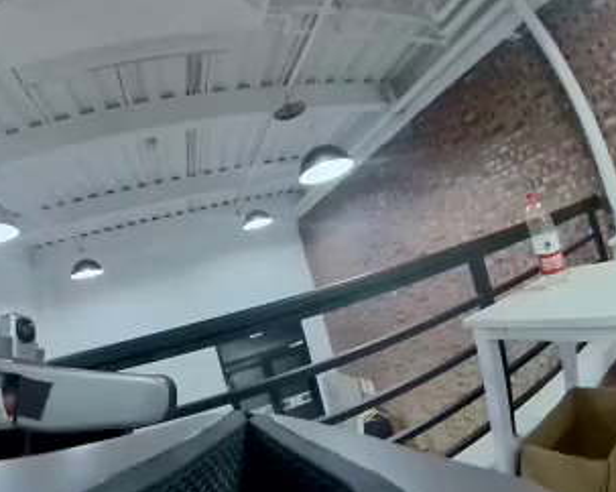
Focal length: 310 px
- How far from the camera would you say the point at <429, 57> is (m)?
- Around 2.89 m
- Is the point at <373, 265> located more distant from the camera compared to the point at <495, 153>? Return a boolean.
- True
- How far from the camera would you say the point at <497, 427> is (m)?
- Around 0.87 m
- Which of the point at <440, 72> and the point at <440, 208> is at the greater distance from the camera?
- The point at <440, 208>
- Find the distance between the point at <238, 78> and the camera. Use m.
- Around 2.63 m
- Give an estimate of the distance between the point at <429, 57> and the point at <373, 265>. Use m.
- Around 2.81 m
